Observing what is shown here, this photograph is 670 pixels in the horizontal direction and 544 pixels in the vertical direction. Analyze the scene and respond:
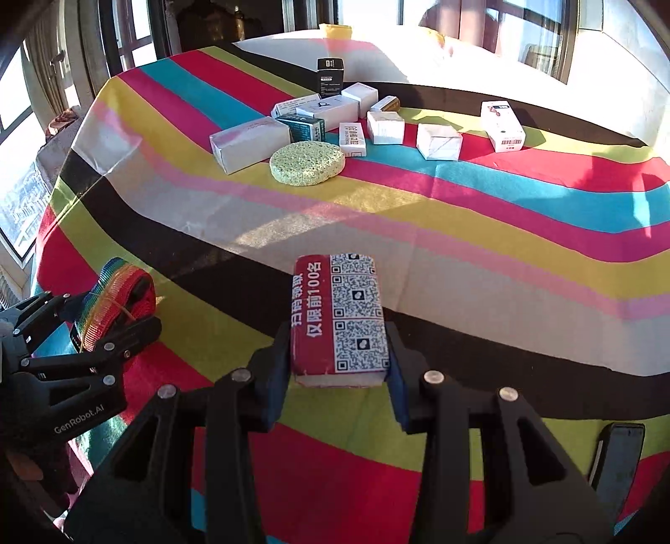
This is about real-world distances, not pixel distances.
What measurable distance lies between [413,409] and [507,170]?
12.37 inches

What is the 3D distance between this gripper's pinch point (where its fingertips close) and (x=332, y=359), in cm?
3.5

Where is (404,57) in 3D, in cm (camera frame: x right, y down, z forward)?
(10.1, -31.5, 28.9)

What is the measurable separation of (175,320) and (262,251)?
0.08 meters

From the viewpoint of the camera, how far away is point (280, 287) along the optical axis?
0.16m

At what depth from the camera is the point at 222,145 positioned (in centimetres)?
24.4

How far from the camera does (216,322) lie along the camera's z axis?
145 mm

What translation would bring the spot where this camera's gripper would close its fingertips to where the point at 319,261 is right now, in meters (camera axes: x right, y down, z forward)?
(-0.010, -0.038, -0.008)

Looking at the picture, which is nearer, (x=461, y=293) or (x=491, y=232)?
(x=461, y=293)

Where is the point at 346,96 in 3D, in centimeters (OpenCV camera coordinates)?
(1.2, -25.1, 32.9)

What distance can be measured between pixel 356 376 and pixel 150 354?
13.6 centimetres

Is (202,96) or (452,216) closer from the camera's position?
(452,216)

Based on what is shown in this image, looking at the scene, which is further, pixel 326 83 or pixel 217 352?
pixel 326 83

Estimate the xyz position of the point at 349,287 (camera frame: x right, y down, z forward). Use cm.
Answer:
(0.5, 1.0, 11.4)

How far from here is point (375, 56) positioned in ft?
1.00

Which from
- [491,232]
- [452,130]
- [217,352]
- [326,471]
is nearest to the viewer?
[326,471]

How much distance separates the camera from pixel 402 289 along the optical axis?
0.520ft

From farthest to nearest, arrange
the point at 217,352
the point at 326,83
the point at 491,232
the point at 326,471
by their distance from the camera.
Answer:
1. the point at 326,83
2. the point at 491,232
3. the point at 217,352
4. the point at 326,471

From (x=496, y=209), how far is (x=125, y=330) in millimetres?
302

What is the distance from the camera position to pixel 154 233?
196mm

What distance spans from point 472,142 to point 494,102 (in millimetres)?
75

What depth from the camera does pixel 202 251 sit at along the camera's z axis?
0.18 metres

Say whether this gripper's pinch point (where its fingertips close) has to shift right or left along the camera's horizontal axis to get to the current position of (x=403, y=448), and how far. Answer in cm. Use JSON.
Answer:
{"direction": "right", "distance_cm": 3.1}

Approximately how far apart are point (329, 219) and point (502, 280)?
140mm

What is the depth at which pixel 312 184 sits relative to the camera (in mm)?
232

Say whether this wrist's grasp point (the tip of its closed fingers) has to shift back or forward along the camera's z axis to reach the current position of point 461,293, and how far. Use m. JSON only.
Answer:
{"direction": "forward", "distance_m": 0.026}

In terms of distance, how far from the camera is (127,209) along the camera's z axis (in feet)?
0.72
